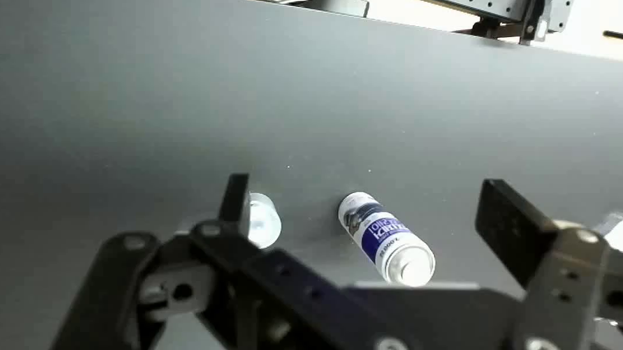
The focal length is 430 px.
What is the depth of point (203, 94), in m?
0.549
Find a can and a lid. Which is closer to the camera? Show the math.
Can: at (385, 241), depth ≈ 48.9 cm
Lid: at (264, 222), depth ≈ 54.0 cm
Depths: 48.9 < 54.0
Closer: can
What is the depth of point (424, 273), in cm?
46.7
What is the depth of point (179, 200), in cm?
57.7
